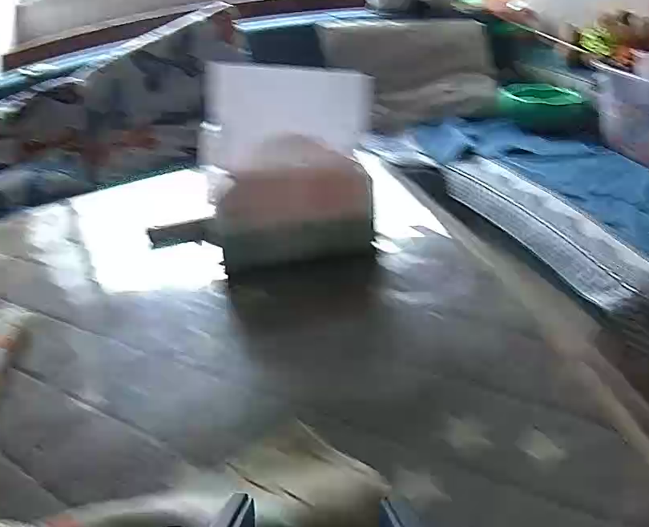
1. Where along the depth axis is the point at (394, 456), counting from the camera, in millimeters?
About 245 millimeters from the camera.
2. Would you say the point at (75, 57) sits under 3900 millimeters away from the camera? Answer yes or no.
Yes.
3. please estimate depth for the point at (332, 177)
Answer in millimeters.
Close to 399 millimeters.
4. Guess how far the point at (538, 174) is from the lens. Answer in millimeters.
Close to 1380 millimeters.
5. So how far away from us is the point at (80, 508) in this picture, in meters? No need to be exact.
About 0.23 meters from the camera.
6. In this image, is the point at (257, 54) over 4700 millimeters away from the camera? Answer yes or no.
No.
